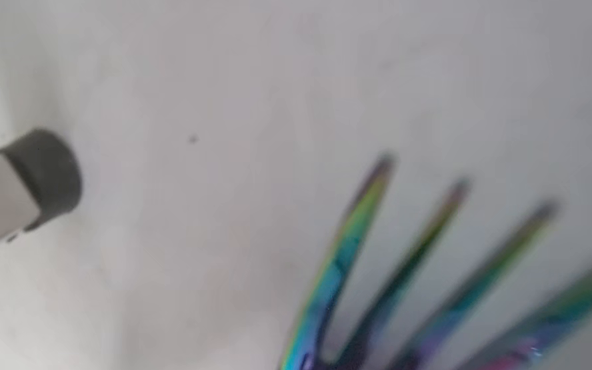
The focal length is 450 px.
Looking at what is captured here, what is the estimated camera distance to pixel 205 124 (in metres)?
0.068

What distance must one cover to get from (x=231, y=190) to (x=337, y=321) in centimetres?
2.5

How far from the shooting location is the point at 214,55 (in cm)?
6.5

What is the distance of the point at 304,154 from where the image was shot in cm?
6.5

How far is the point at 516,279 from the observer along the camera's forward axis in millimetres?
62

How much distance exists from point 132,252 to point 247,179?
0.030 metres

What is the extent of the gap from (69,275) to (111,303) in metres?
0.012

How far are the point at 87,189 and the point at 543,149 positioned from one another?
0.228 feet

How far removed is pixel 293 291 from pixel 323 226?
1.2cm

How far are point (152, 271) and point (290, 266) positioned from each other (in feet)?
0.093

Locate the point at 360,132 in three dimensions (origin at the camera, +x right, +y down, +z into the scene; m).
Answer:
(0.007, -0.006, 0.062)

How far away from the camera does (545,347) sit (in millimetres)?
63

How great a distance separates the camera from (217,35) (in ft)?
0.209

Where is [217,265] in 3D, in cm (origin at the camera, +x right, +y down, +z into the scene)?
(-1.4, 1.3, 7.6)

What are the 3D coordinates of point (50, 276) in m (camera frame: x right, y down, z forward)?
(-0.057, 0.020, 0.094)

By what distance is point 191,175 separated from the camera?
72 millimetres

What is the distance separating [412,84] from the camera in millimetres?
59

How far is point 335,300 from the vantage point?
7.1 cm
